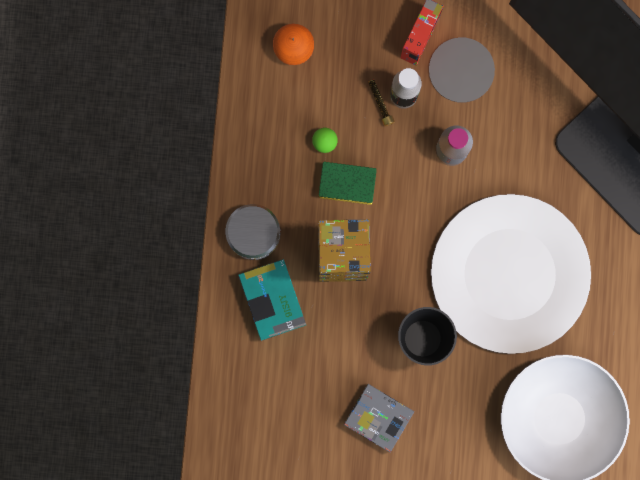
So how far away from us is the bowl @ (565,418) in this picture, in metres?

2.38 m

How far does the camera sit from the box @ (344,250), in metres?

2.22 m

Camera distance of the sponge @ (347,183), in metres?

2.39 m

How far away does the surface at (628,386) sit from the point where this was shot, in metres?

2.39 m

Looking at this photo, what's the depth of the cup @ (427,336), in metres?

2.39 m

